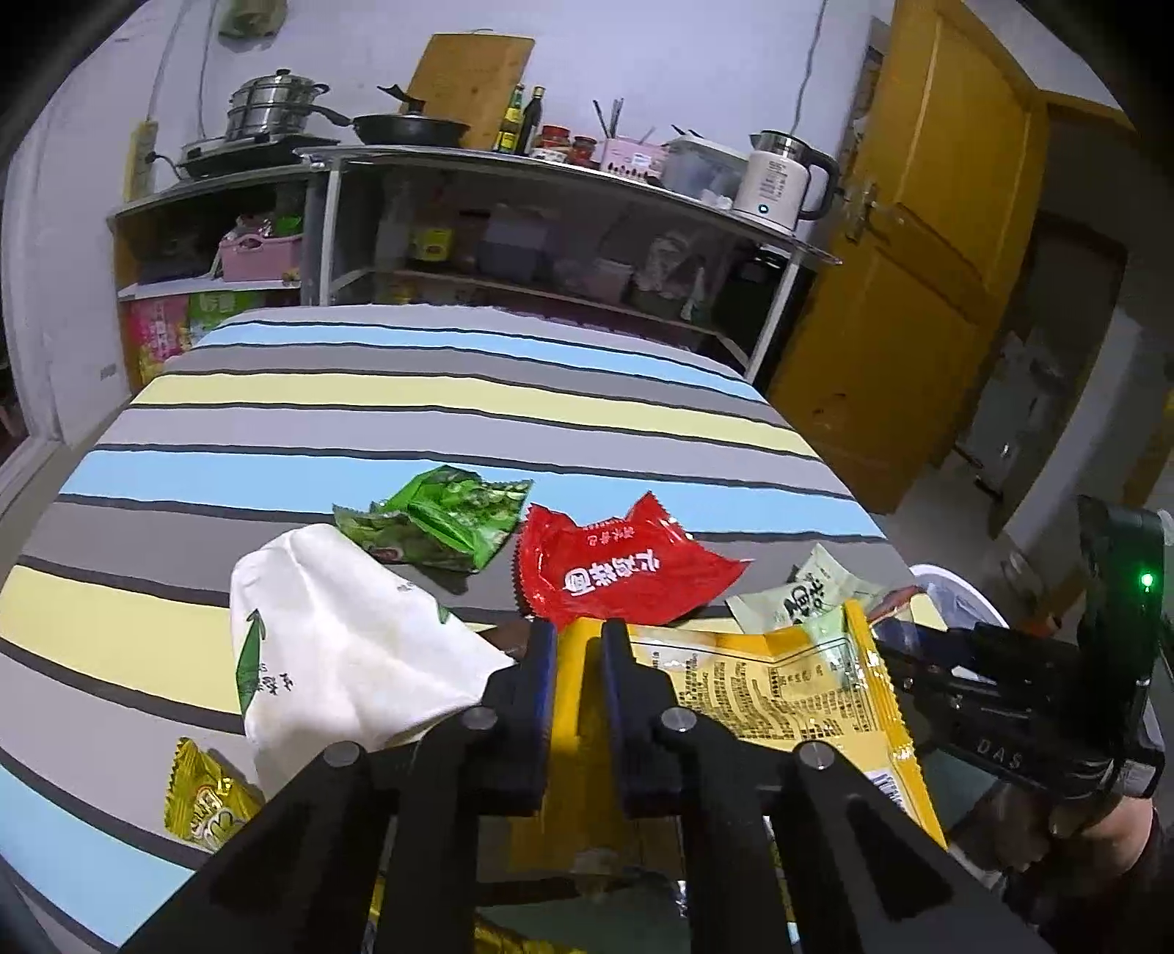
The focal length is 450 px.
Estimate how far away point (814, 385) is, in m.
1.089
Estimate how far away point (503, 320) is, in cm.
41.5
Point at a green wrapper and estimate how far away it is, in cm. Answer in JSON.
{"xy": [450, 521], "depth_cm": 15.8}
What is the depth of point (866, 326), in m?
0.972
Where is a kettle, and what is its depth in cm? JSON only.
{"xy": [776, 180], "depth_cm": 67.8}
